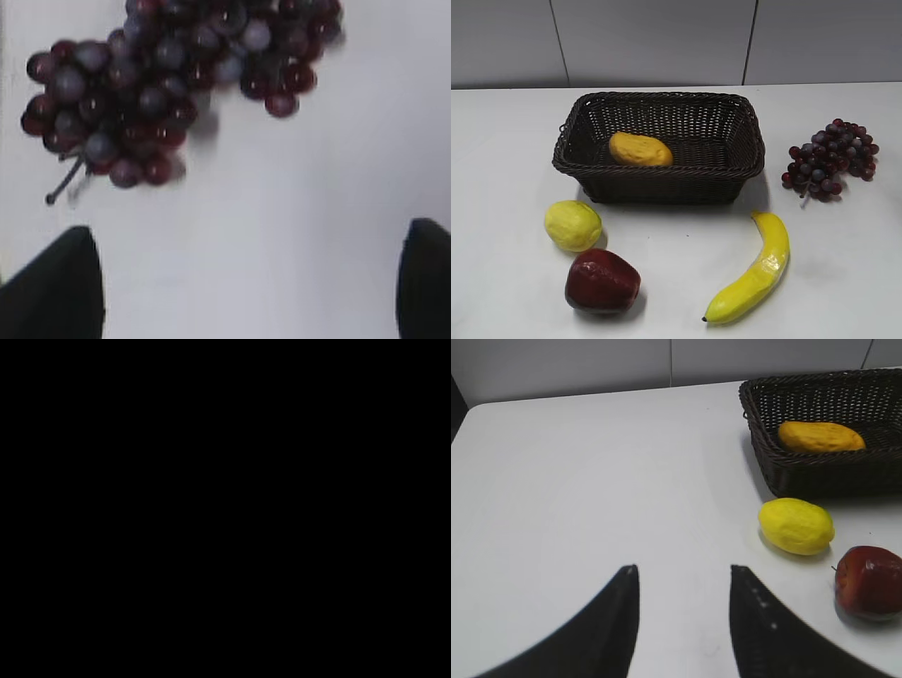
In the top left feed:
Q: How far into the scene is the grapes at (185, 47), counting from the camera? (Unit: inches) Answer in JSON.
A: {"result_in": 11.7}
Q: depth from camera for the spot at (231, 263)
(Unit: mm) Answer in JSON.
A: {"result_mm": 358}
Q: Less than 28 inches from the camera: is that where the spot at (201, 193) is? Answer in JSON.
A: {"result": true}
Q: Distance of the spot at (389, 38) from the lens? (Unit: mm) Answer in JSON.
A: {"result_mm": 344}
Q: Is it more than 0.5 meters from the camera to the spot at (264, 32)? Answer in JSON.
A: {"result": false}
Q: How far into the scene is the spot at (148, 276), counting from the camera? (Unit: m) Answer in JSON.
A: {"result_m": 0.359}
